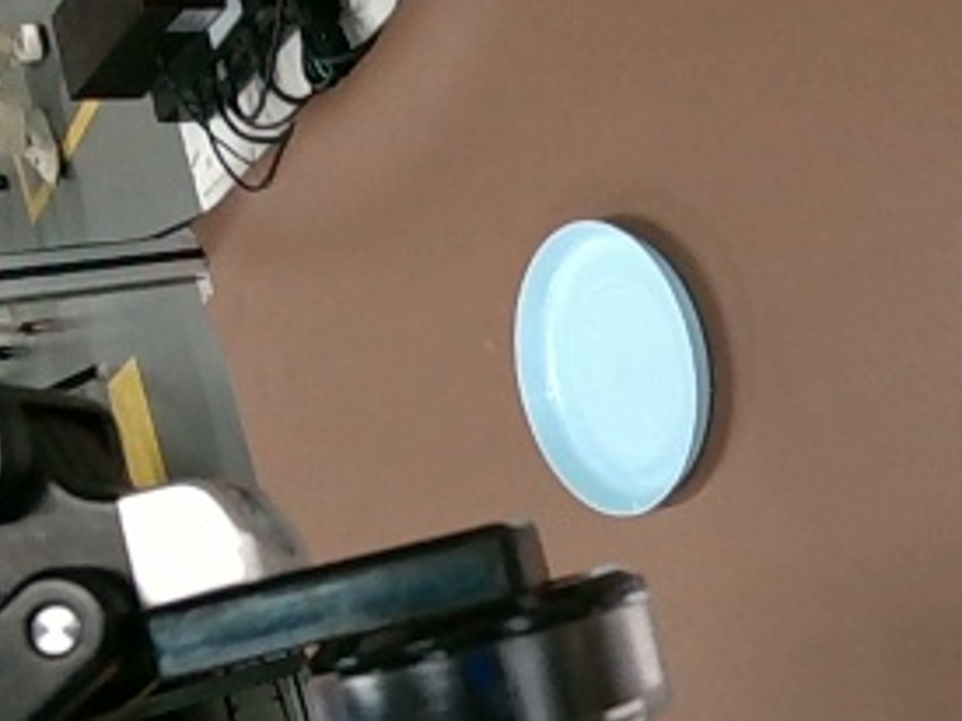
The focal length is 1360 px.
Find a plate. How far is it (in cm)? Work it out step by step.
Location: (613, 358)
Endpoints: (612, 225), (612, 512)
Size in the image = 512 - 225 = 287 px
Physical size ≈ 18.4 cm
Distance from the camera = focal length · physical size / size in the image = 1360 · 18.4 / 287 = 87.2 cm
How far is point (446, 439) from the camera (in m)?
1.06
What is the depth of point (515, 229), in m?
0.93
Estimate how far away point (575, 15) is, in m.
0.83
